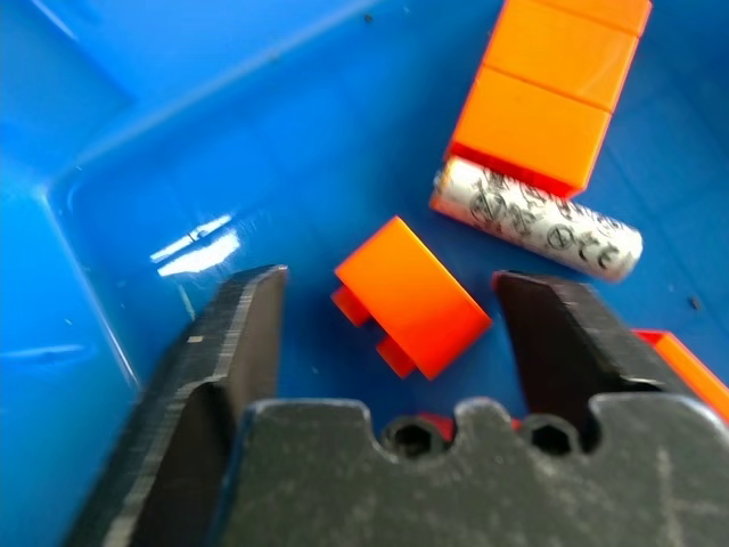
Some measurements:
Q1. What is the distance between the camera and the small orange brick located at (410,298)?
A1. Roughly 97 mm.

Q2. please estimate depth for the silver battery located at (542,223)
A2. The depth is 100 mm.

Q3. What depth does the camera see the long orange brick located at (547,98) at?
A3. Around 100 mm.

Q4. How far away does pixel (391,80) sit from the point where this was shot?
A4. About 121 mm from the camera.

